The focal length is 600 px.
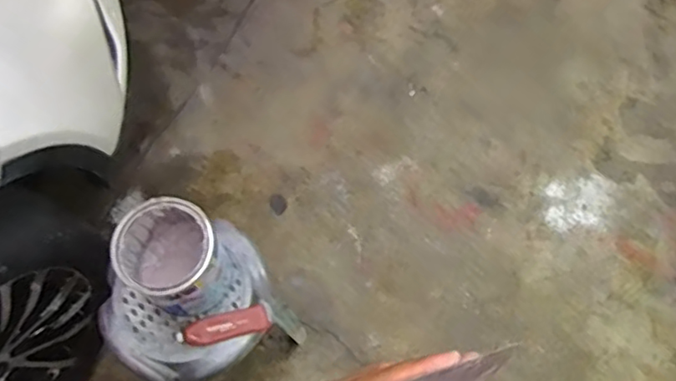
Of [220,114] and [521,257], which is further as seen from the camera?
[220,114]

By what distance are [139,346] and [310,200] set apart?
2.345 feet

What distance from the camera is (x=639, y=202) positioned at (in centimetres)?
171.2

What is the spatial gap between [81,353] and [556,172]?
1381 mm

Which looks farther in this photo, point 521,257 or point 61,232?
point 521,257

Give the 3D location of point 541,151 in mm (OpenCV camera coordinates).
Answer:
(580, -111, 1711)

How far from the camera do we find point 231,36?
196.9 cm

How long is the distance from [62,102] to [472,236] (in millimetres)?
1112

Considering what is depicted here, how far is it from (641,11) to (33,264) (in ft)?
6.35

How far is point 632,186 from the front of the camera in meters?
1.74

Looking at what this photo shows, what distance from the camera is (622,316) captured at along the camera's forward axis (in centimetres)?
161.1

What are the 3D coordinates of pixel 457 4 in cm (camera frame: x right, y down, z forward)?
(39.9, -62.2, 200.9)

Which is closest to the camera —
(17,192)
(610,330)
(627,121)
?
(17,192)

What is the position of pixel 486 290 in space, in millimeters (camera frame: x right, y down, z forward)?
(408, 274, 1648)

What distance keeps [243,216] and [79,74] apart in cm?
68.6

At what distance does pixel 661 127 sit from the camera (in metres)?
1.87

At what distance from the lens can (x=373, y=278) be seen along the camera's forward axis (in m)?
1.67

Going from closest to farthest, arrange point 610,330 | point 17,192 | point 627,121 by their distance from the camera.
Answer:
point 17,192
point 610,330
point 627,121

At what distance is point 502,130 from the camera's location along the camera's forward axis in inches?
69.21

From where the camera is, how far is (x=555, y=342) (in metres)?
1.57

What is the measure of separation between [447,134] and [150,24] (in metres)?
1.03

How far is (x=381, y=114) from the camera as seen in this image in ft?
6.09
